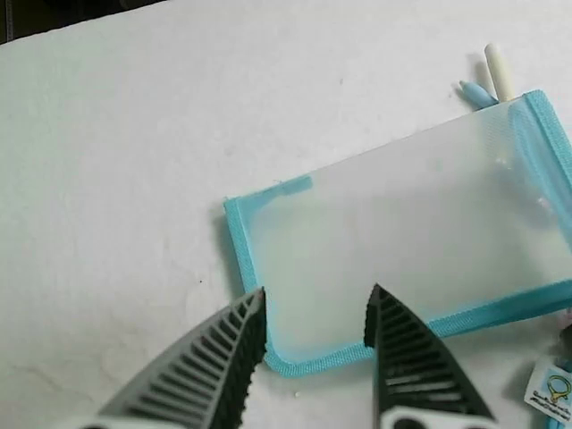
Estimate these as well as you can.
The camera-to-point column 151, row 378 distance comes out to 0.089 metres.
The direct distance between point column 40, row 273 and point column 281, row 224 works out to 0.173 metres.
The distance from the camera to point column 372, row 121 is 0.306 metres.
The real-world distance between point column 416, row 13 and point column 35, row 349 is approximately 0.382 metres.
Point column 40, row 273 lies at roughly 0.285 metres from the camera.
